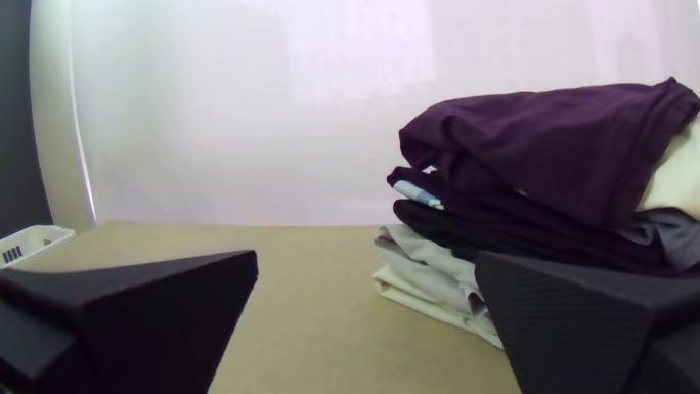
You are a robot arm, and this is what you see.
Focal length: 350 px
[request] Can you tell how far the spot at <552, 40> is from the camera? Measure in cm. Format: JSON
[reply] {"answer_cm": 52.0}
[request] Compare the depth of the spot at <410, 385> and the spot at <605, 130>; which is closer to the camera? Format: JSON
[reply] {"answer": "spot at <605, 130>"}
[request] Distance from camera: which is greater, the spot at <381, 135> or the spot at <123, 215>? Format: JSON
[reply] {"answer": "spot at <123, 215>"}
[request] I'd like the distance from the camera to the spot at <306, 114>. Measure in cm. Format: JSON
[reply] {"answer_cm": 71.1}
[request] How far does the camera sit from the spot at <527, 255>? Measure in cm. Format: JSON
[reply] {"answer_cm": 24.6}
